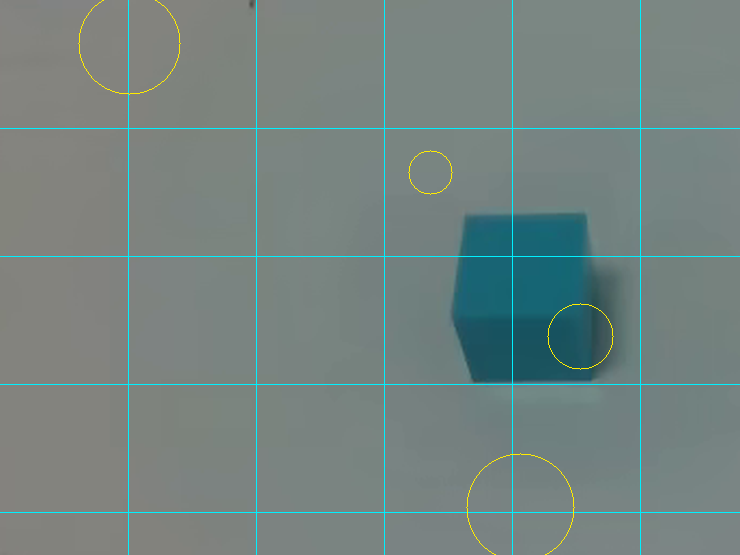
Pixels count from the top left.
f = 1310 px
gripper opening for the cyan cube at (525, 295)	43 mm
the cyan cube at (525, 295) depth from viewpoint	405 mm
